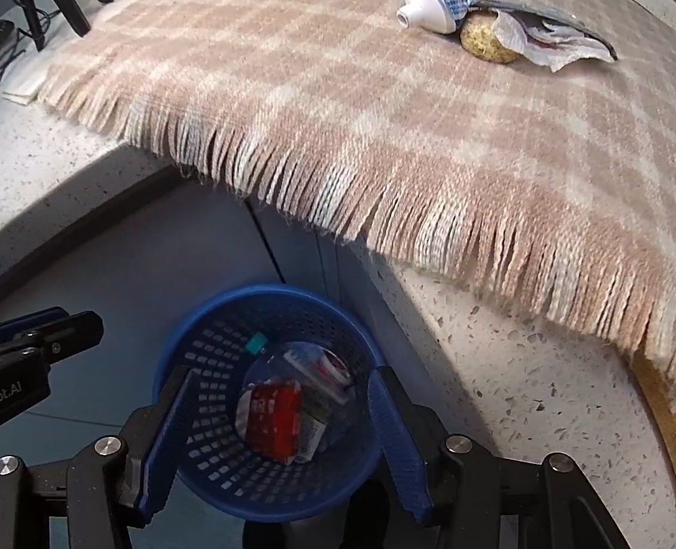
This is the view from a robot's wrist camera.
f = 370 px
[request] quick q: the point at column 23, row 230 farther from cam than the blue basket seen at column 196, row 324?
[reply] No.
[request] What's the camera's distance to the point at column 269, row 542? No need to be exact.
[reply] Approximately 27 inches.
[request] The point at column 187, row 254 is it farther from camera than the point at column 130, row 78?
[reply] Yes.
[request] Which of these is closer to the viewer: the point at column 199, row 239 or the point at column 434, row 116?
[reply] The point at column 434, row 116.
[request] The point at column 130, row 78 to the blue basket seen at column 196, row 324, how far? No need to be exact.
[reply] Approximately 11 inches.
